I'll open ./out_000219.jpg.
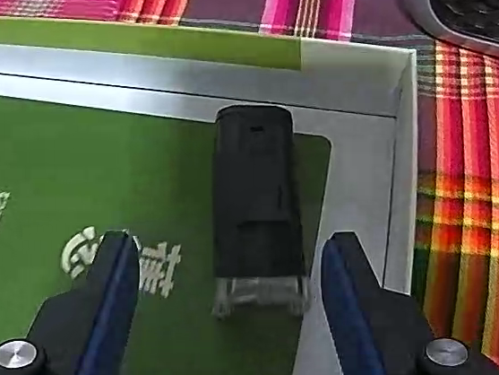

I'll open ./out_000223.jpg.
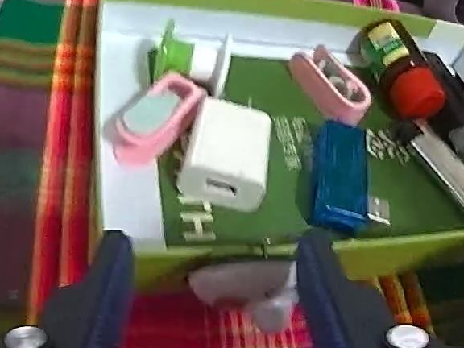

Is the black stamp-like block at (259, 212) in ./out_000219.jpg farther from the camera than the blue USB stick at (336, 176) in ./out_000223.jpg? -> No
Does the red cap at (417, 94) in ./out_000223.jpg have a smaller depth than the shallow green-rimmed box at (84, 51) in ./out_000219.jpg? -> No
